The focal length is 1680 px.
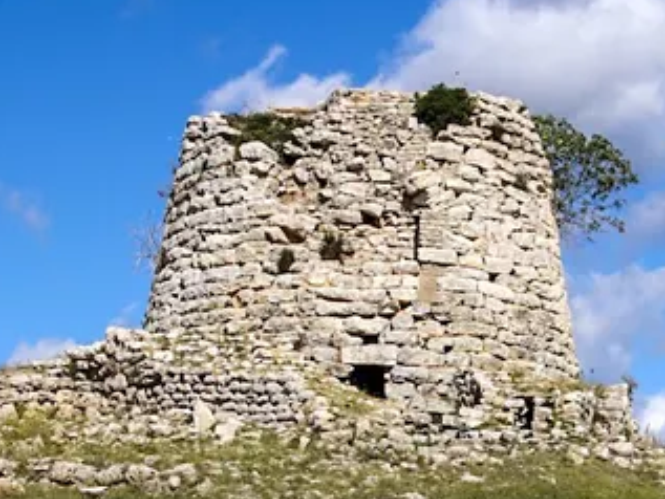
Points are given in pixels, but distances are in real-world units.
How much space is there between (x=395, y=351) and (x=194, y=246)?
675cm

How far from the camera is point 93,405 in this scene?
4165cm

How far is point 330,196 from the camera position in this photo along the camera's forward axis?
44.7m

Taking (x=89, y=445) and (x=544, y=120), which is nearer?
(x=89, y=445)

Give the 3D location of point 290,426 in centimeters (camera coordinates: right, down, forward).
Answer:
(-98, 414, 3938)

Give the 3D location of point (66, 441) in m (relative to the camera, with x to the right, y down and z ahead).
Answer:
(-5.94, 4.32, 38.40)

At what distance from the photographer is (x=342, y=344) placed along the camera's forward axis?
42.7m

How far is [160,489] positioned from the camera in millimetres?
34785

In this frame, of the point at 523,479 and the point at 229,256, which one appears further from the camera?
the point at 229,256

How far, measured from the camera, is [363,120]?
45.3 metres

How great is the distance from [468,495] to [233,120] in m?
15.5

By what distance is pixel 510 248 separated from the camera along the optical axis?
44241mm

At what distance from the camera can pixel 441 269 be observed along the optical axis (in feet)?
142

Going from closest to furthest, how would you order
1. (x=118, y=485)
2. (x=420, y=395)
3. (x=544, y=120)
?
(x=118, y=485), (x=420, y=395), (x=544, y=120)

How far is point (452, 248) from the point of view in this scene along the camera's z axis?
143 ft

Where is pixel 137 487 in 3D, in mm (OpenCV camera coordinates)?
(-3998, 4913, 35032)

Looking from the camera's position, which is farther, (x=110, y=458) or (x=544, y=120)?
(x=544, y=120)

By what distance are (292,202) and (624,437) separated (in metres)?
11.0

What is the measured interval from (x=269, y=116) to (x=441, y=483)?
14.2 meters

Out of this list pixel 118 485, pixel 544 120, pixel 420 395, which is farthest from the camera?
pixel 544 120

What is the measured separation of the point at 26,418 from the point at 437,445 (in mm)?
9860

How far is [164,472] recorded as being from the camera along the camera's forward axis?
3533 cm

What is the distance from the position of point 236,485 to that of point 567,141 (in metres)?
25.1
